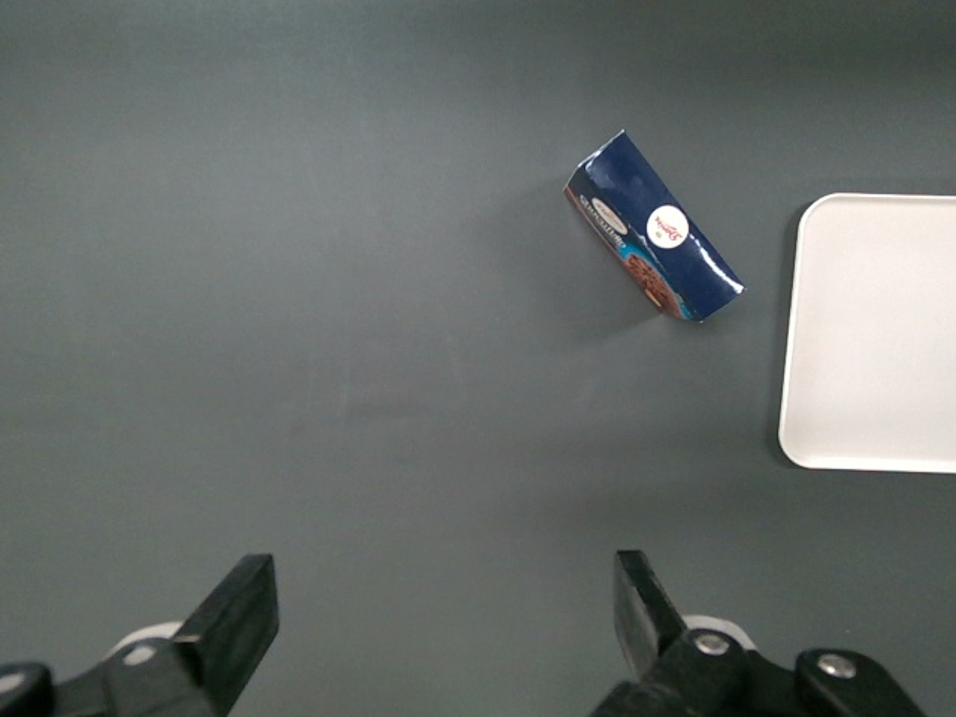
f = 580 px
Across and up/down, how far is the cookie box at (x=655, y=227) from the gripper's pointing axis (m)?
0.148 metres right; 0.110 metres up

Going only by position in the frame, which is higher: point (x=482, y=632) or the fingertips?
the fingertips

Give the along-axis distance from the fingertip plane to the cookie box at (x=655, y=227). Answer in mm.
306 millimetres

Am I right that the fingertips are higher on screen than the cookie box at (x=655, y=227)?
no

